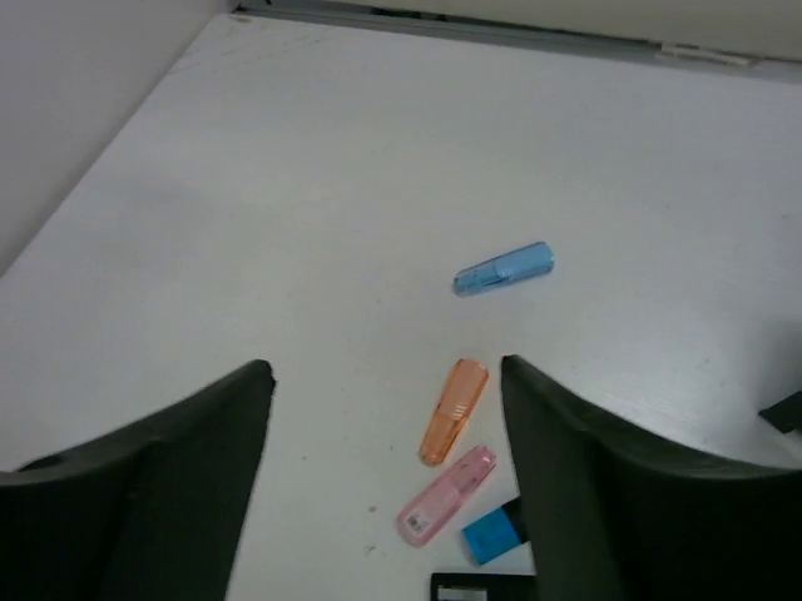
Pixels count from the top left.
**closer to camera: the blue marker at (530, 262) or the translucent pink highlighter at (432, 507)?**
translucent pink highlighter

**Looking at the blue marker at (530, 262), how wide is it in inches? Digits only.**
1.0

**What's the biggest dimension of the translucent pink highlighter at (432, 507) in inches? Digits only.**
3.4

**Find the true width of the orange marker at (469, 376). Report lengths in inches. Digits only.**
0.9

**Judging by the image, how wide do you think the translucent pink highlighter at (432, 507) is in inches? Digits only.**
0.9

**How long is the blue marker at (530, 262) physically in inches? Digits only.**
3.4

**how far the translucent pink highlighter at (432, 507) from the orange marker at (469, 376)
Report lengths in inches. Digits only.**
3.9

